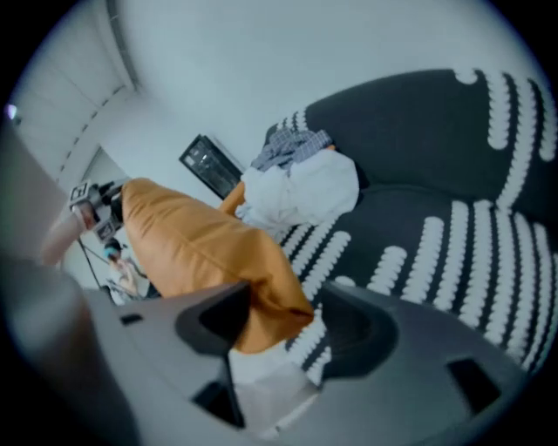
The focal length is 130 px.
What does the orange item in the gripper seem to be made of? It seems to be made of smooth fabric or a leather-like material.
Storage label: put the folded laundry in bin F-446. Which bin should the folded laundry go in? The folded laundry should go in bin F-446.
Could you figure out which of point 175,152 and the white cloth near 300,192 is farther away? point 175,152
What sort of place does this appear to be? a room indoors
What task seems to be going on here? picking up a cushion
